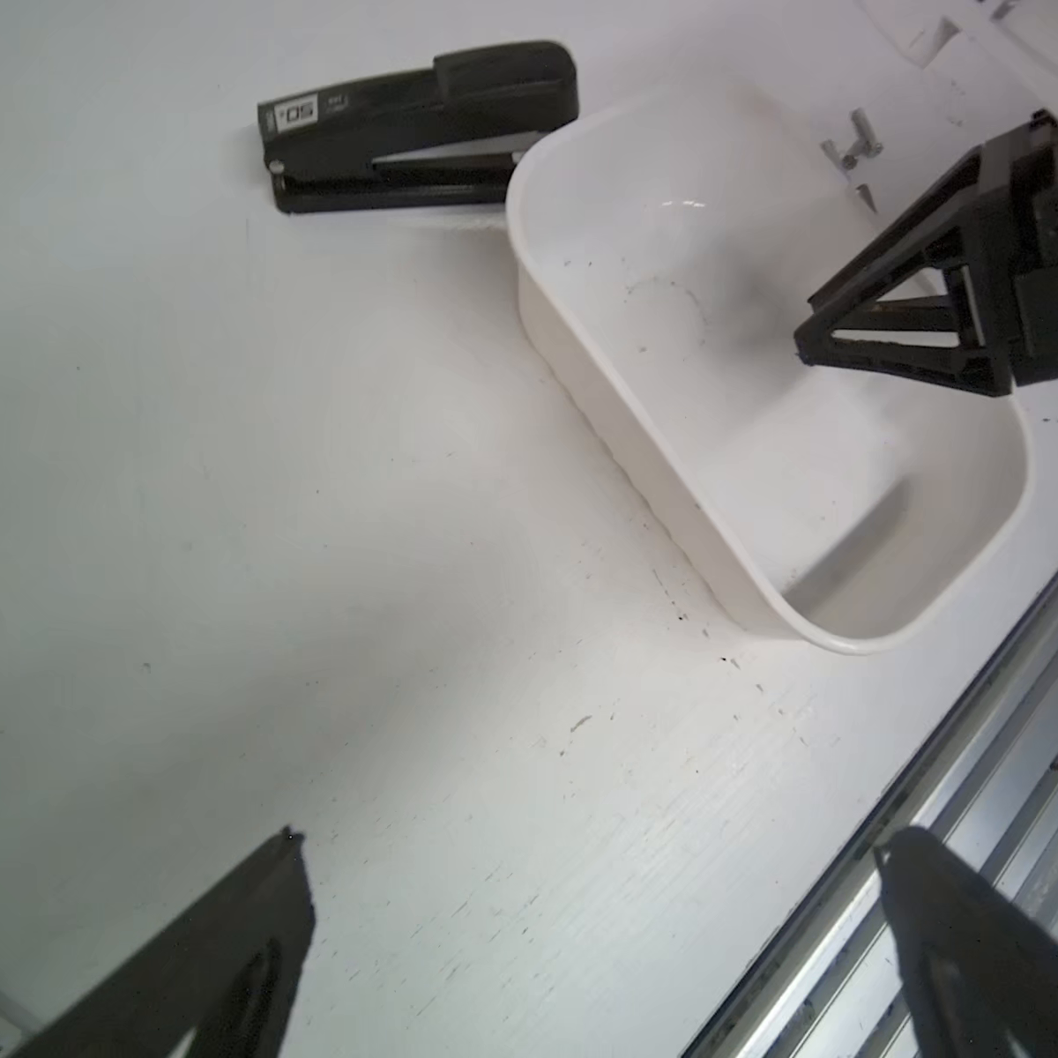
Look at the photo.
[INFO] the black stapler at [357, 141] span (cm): 15
